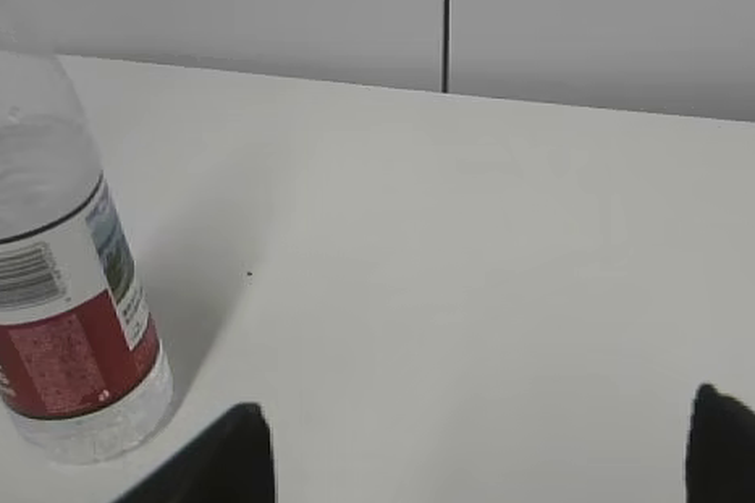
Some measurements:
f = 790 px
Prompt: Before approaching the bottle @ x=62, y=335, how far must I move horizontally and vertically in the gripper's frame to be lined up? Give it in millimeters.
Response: 146 millimeters to the left and 62 millimeters down

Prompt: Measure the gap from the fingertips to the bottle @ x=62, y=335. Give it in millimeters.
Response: roughly 222 millimeters

